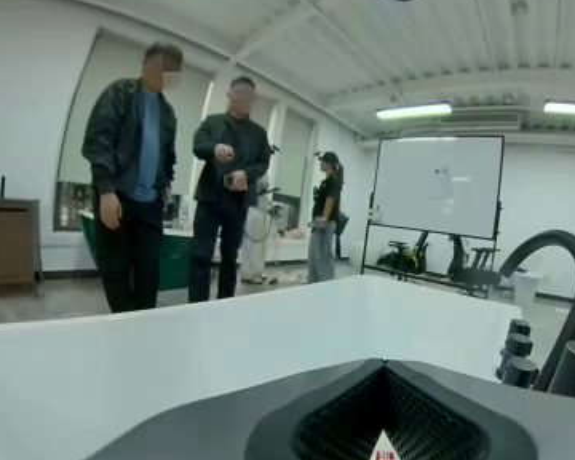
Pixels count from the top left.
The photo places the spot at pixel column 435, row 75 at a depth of 7.8 feet.
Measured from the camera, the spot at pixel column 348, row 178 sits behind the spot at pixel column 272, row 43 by 5.9 feet.
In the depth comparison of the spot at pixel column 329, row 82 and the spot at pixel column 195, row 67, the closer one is the spot at pixel column 195, row 67.
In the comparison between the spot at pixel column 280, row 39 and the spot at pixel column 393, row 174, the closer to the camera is the spot at pixel column 393, row 174.
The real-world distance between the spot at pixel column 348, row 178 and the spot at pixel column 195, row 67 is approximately 10.1 feet.
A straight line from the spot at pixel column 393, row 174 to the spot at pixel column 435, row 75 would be 5.6 feet long.
